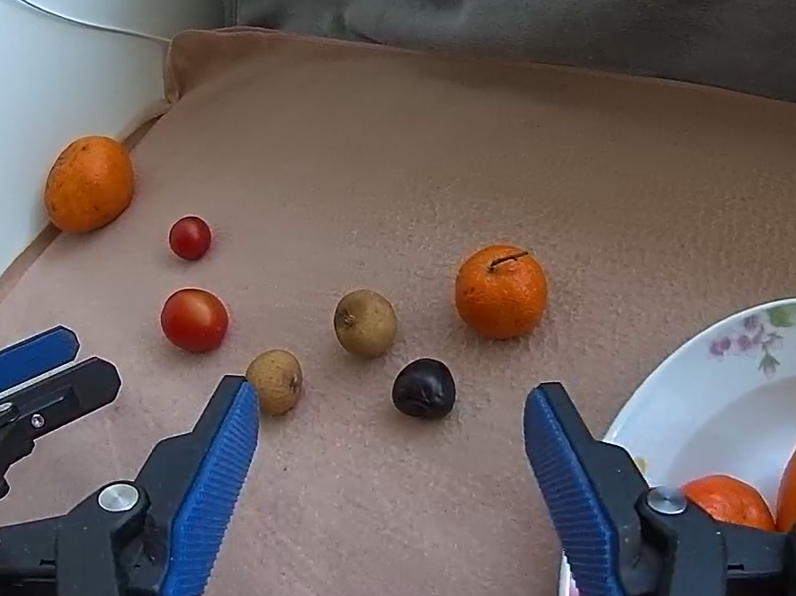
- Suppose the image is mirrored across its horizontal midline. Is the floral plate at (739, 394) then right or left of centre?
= right
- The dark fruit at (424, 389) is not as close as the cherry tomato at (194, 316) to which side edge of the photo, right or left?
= left
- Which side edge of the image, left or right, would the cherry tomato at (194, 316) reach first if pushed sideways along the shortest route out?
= left
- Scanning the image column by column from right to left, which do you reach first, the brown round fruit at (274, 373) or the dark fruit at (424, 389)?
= the dark fruit
